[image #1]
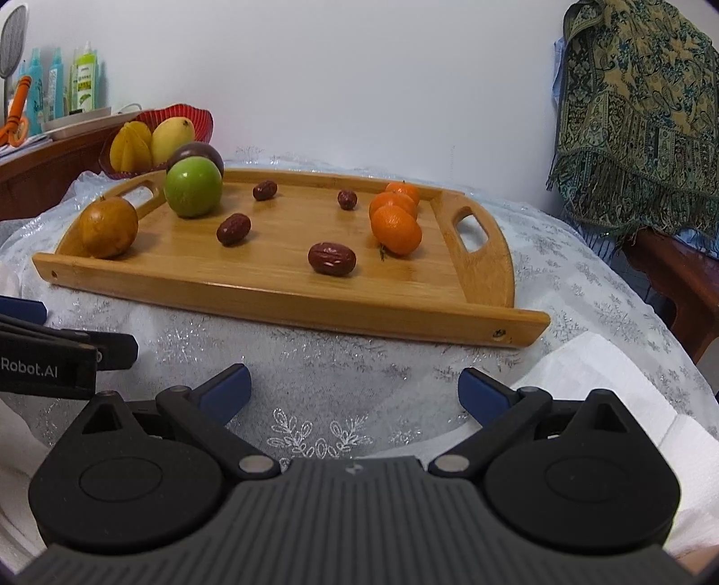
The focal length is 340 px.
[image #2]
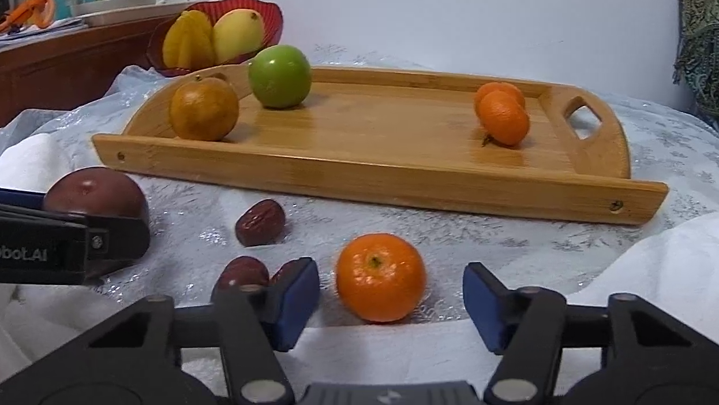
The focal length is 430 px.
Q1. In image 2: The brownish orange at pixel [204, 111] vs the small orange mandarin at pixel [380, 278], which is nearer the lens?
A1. The small orange mandarin.

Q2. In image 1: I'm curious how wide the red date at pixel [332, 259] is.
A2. 0.9 inches.

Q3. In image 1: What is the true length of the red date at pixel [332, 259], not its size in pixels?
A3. 1.3 inches.

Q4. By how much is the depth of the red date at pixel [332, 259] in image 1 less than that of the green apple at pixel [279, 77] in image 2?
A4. 5.6 inches.

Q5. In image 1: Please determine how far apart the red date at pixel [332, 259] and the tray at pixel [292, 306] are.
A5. 2.0 inches.

